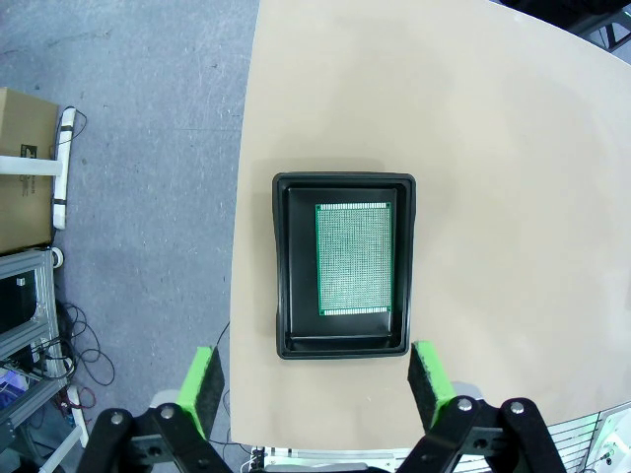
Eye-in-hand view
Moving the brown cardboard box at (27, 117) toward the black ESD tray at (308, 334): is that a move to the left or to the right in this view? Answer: Right.
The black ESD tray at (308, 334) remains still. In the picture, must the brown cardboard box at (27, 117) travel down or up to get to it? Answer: Down.
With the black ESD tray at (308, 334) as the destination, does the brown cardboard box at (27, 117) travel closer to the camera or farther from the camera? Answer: Closer.
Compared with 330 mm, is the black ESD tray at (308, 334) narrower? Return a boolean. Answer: True
